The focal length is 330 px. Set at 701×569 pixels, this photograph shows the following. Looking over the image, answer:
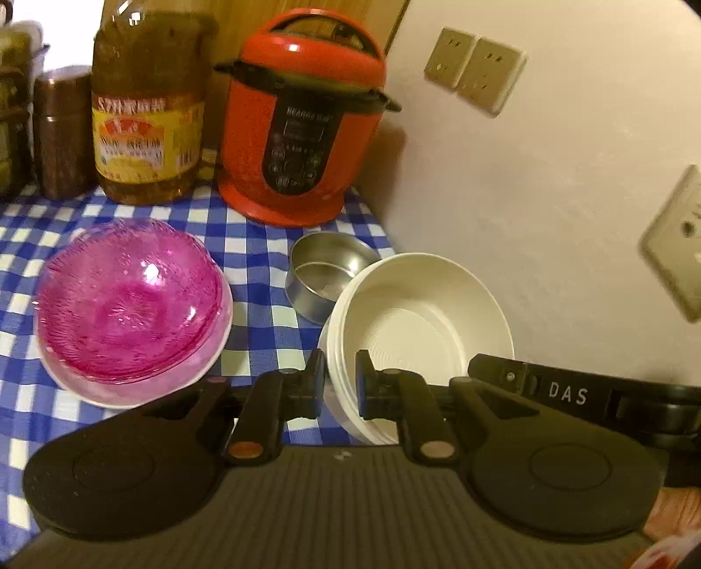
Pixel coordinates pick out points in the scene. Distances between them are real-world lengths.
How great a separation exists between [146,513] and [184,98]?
0.417m

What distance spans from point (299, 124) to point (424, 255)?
9.40 inches

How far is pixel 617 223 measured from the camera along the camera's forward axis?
202 millimetres

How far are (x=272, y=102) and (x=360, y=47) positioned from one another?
0.501 ft

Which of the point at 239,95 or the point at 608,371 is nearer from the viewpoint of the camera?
the point at 608,371

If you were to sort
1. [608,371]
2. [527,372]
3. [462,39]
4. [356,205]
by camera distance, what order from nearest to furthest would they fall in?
[527,372]
[608,371]
[462,39]
[356,205]

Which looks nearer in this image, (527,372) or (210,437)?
(210,437)

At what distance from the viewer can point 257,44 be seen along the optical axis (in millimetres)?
311

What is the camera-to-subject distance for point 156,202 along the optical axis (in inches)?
15.83

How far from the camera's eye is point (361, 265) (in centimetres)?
40.9

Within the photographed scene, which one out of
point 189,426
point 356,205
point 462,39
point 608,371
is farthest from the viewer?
point 356,205

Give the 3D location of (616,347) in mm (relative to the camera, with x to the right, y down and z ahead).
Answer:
(235, 61, 201)

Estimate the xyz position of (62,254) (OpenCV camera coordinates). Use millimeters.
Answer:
(-280, -22, 237)

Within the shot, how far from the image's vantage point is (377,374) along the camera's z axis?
111 millimetres

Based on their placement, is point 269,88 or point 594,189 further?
point 269,88

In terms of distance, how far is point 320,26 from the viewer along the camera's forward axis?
0.377m

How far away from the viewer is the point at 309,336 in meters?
0.342

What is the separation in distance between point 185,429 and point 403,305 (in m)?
0.169

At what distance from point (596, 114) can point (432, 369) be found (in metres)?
0.274

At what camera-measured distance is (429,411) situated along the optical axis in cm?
7.6

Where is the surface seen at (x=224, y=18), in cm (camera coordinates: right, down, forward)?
(-18.7, -40.9, 37.1)

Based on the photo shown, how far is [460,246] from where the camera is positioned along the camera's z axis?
384 millimetres

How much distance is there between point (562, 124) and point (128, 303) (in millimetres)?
466
